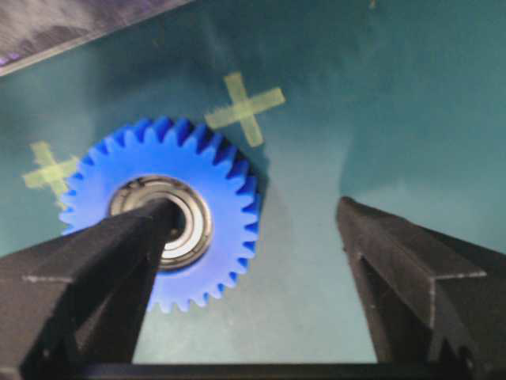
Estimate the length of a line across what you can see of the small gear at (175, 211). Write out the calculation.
Actual size ≈ 6.2 cm
Edges: (97, 143), (245, 271)
Size in the image = sqrt((245 - 97)^2 + (271 - 143)^2) = 196 px
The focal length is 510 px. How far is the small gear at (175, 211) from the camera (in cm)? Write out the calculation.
Distance from the camera = focal length * actual size / size in the image = 510 * 6.2 / 196 = 16.1 cm
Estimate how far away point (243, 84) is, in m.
0.166
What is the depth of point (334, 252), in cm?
18.6
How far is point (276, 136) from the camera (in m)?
0.172
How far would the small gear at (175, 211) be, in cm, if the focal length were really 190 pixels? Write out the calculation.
Distance from the camera = focal length * actual size / size in the image = 190 * 6.2 / 196 = 6.0 cm
